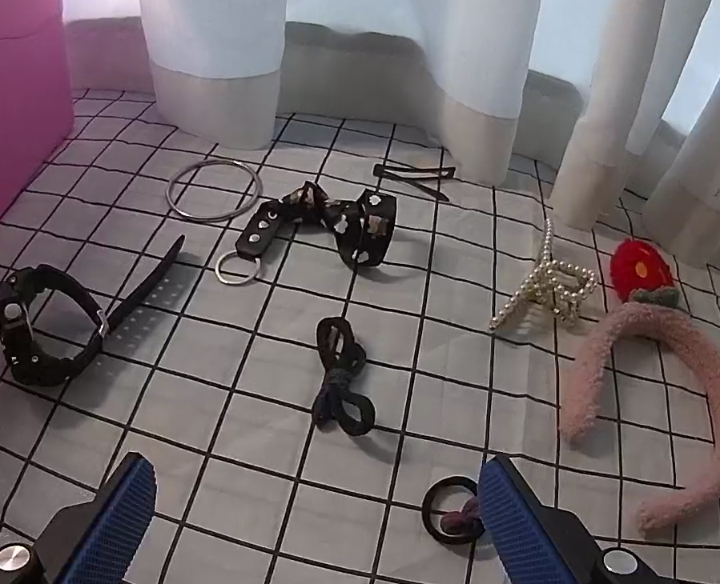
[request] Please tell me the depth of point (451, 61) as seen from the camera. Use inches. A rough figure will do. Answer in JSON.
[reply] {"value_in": 14}
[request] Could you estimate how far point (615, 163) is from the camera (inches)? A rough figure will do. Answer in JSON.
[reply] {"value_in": 13}
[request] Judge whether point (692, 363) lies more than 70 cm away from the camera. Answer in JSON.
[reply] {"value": false}
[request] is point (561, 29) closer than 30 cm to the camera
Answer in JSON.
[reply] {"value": false}
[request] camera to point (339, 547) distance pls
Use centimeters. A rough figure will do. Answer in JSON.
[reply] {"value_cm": 21}
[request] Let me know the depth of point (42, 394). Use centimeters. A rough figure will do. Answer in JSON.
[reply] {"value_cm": 24}
